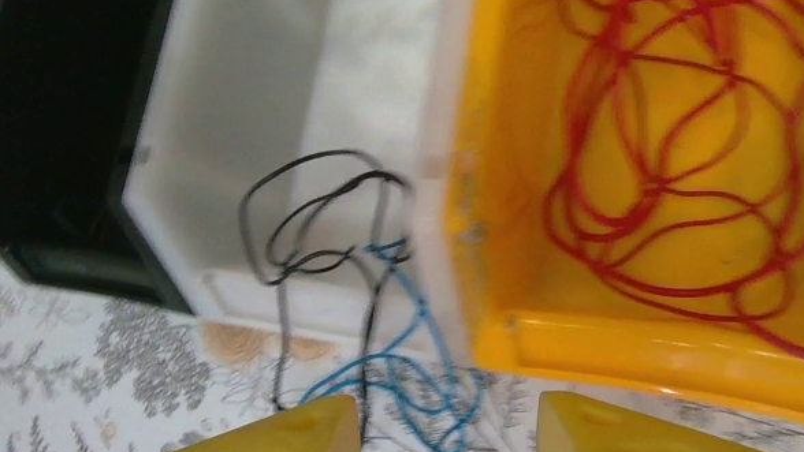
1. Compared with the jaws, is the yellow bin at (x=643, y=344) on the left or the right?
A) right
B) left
A
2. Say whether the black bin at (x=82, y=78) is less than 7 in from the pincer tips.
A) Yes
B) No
B
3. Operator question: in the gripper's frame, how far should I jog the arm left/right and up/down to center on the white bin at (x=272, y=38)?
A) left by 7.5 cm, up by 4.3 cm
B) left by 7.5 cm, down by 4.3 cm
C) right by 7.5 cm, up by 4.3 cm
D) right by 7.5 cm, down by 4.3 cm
A
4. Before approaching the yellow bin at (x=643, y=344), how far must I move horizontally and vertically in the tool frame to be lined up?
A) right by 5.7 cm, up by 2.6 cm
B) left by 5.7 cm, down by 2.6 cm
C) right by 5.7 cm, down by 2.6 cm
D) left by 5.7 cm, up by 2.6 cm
C
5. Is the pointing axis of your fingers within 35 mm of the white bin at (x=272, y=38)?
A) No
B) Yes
A
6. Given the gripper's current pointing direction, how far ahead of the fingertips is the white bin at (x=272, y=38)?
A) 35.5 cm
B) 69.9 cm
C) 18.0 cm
C
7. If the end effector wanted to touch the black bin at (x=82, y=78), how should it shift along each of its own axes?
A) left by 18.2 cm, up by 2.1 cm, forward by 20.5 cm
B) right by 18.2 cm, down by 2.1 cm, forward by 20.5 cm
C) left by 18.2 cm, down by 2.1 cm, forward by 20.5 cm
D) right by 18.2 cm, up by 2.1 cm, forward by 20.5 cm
A
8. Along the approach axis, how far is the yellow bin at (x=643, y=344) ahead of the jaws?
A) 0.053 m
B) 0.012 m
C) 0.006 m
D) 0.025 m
A
